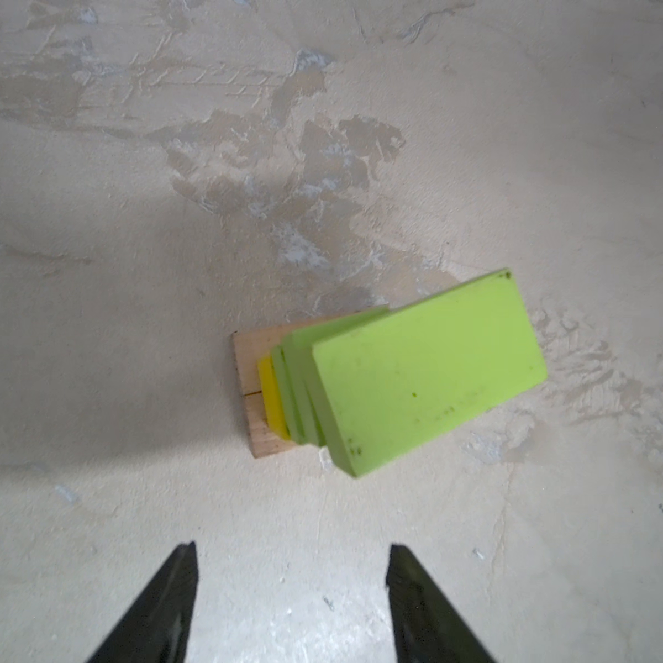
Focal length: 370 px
From the viewpoint of this photo, the green block near (441, 360) is 9.2 cm away.
The breadth of the green block near (441, 360) is about 3.0 cm.
